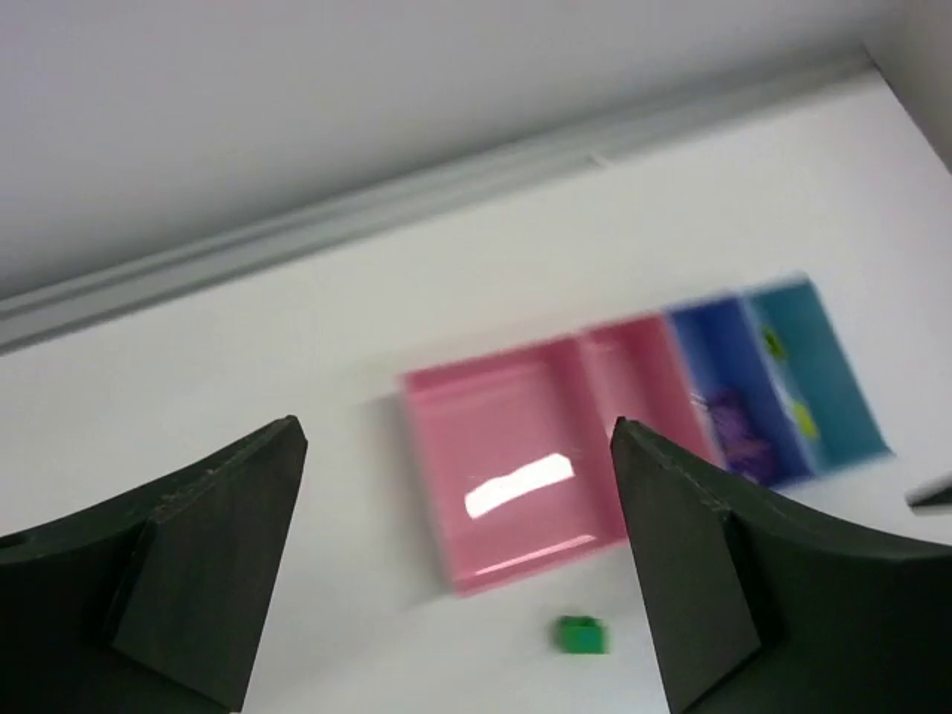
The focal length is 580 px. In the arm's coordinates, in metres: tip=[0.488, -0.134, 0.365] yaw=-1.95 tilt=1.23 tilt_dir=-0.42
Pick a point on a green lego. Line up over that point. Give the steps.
Green lego: pixel (580, 635)
Where the gripper would land: (421, 532)
Offset right in the picture ≈ 0.122 m
Offset up in the picture ≈ -0.079 m
Picture right, in the arm's axes = (cos(yaw), sin(yaw)) = (cos(-1.95), sin(-1.95)) = (-0.370, -0.929)
Picture up, in the arm's axes = (-sin(yaw), cos(yaw)) = (0.929, -0.370)
Move = offset right · picture right + offset up · picture up = 0.122 · (-0.370, -0.929) + (-0.079) · (0.929, -0.370) = (-0.119, -0.084) m
Goal = tip + move = (0.488, -0.134) + (-0.119, -0.084) = (0.369, -0.218) m
Distance to move = √((-0.119)² + (-0.084)²) = 0.146 m
Lined up before moving (within 0.02 m)? 0.146 ≥ 0.02, so no
